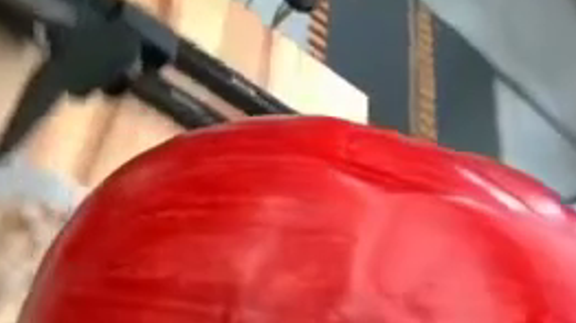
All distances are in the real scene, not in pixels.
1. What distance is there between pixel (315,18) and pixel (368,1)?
14.3 inches
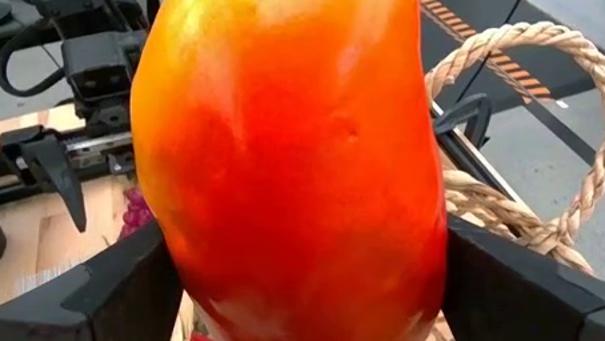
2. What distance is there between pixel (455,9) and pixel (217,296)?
99.4 inches
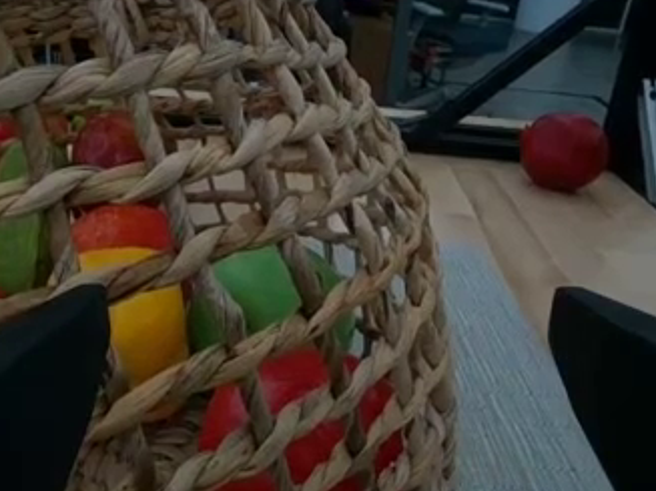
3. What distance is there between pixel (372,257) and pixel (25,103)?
2.7 inches
